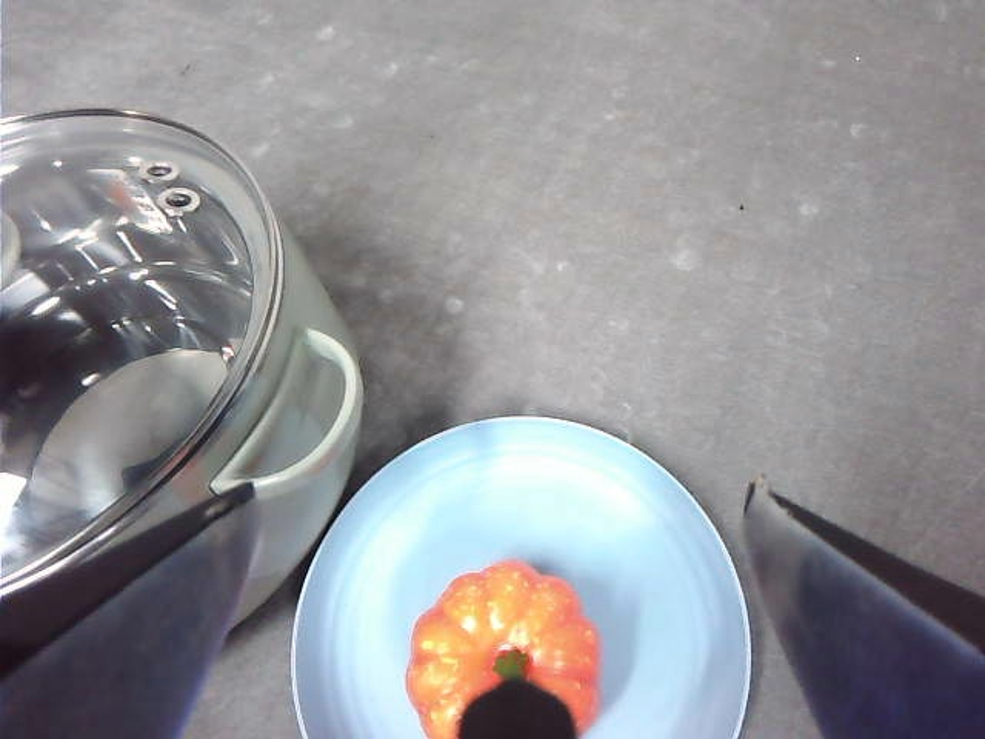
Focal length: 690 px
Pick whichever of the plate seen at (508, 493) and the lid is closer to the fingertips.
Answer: the plate
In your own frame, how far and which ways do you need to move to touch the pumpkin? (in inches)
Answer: Head 0.0 inches to the left, 4.7 inches down and 4.1 inches forward.
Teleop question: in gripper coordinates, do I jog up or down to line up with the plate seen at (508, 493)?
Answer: In the gripper's own frame, the vertical direction toward the plate seen at (508, 493) is down.
